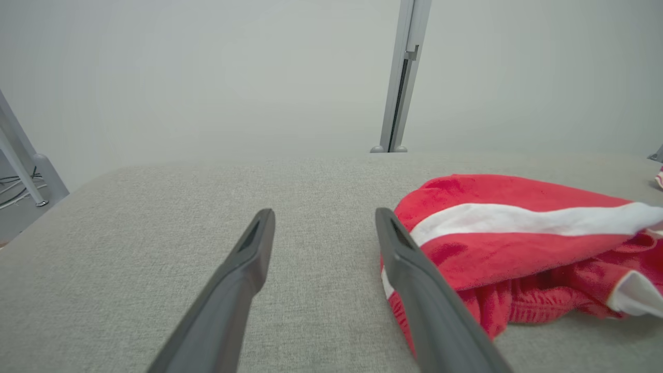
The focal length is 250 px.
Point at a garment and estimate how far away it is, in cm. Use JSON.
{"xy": [542, 249], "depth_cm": 14.0}
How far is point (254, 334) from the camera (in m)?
0.17
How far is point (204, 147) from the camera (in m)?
0.72
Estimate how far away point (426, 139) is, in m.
0.77
